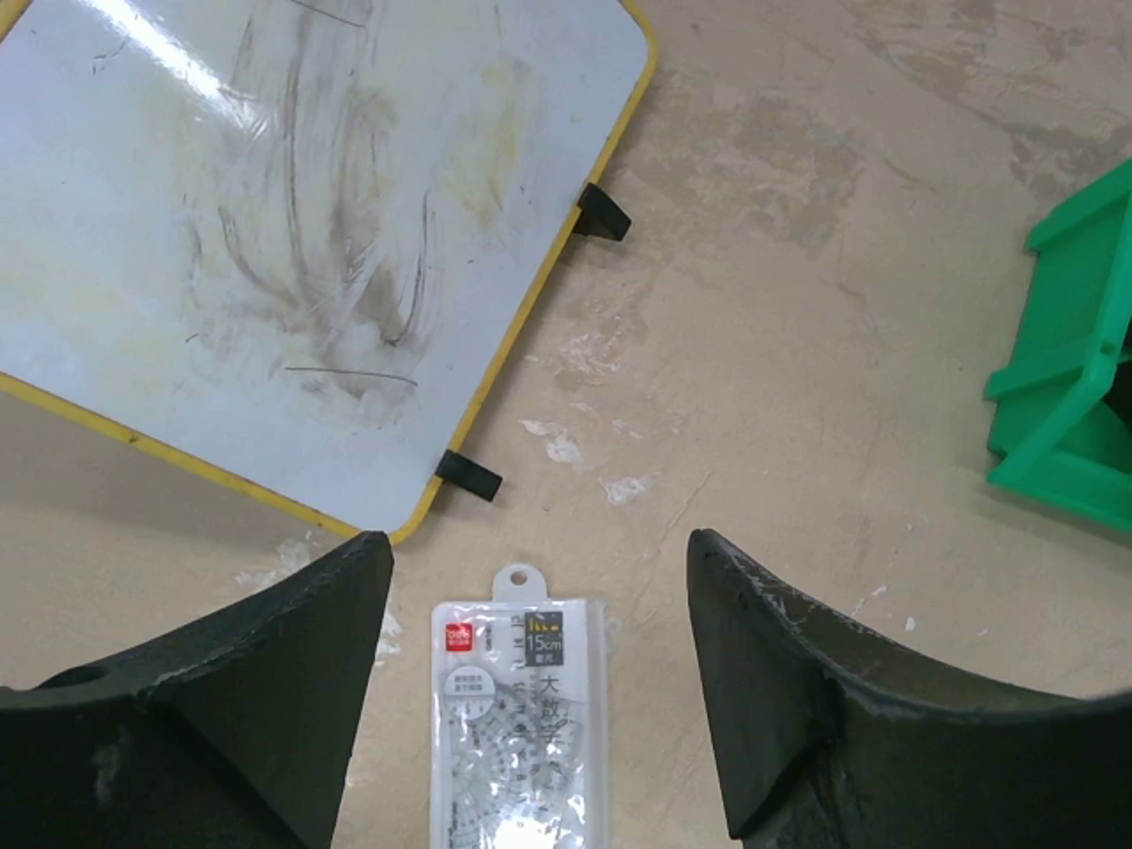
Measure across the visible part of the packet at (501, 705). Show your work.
True span ≈ 8.2 cm
Endpoints: (432, 705), (607, 705)
Span in the image = 607 − 432 = 175 px
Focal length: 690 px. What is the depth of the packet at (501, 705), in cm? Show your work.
Distance from the camera = focal length × true span ÷ span in the image = 690 × 8.2 ÷ 175 = 32.3 cm
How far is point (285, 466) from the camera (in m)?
0.28
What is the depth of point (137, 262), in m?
0.24
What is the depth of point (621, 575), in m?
0.34
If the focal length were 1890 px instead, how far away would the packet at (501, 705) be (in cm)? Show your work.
Distance from the camera = focal length × true span ÷ span in the image = 1890 × 8.2 ÷ 175 = 88.6 cm
